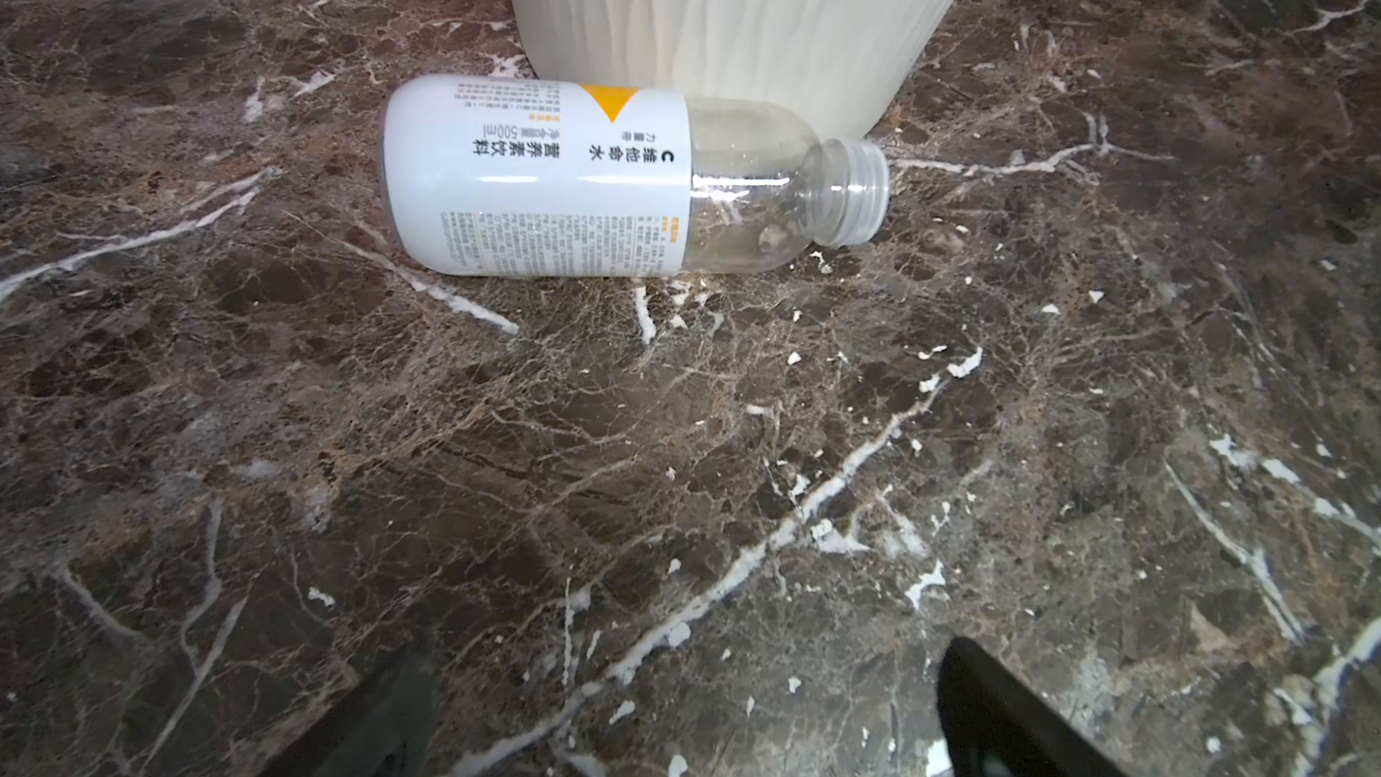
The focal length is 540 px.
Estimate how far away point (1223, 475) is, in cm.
23.3
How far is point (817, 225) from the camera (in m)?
0.204
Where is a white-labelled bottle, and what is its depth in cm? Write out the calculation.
Location: (535, 175)
Edges: (382, 172), (888, 188)
Apparent size = √((888 − 382)² + (188 − 172)²) = 506 px
Real size ≈ 18.3 cm
Distance from the camera = focal length × real size ÷ apparent size = 540 × 18.3 ÷ 506 = 19.5 cm
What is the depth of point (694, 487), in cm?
20.6
